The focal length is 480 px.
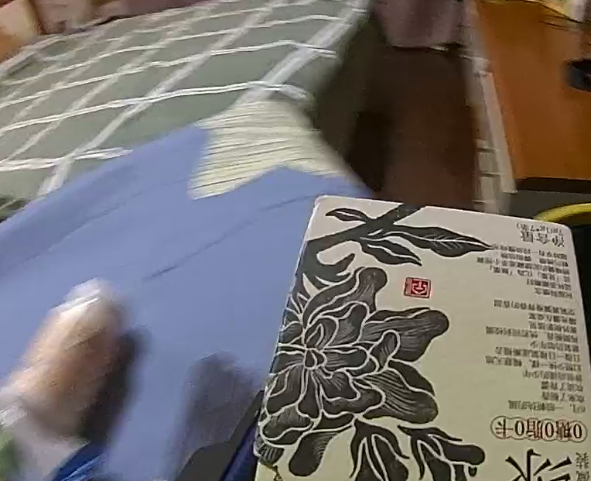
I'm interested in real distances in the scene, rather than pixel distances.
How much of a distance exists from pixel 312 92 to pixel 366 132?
115.3cm

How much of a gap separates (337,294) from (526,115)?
821mm

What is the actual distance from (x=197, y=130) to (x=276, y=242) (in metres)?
0.173

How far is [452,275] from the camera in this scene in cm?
11.3

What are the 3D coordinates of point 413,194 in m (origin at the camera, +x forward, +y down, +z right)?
(1.766, -0.176, 0.442)

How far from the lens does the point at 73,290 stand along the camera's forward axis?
32.9 centimetres

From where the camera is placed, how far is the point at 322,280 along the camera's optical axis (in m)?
0.115

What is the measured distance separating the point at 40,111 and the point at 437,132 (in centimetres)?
166.0

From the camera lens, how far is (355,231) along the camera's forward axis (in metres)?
0.125

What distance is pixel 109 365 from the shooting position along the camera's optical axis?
25.3 centimetres

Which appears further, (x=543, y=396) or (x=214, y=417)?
(x=214, y=417)

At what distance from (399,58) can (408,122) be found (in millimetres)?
839

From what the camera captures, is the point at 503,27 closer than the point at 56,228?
No

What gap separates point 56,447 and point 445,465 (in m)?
0.209

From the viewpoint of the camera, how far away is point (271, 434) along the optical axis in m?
0.089

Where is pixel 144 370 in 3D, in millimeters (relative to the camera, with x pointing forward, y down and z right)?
(262, 72, -91)

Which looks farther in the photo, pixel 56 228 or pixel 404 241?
pixel 56 228

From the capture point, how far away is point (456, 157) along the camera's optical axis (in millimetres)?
1894

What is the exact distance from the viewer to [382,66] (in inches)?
107.83

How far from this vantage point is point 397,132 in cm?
215.6

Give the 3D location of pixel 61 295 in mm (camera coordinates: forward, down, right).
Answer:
(329, 36, -180)

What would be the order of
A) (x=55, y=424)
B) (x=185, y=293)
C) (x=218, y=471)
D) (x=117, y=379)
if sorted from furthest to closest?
(x=185, y=293), (x=117, y=379), (x=55, y=424), (x=218, y=471)

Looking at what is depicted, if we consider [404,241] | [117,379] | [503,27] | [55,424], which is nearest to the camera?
[404,241]
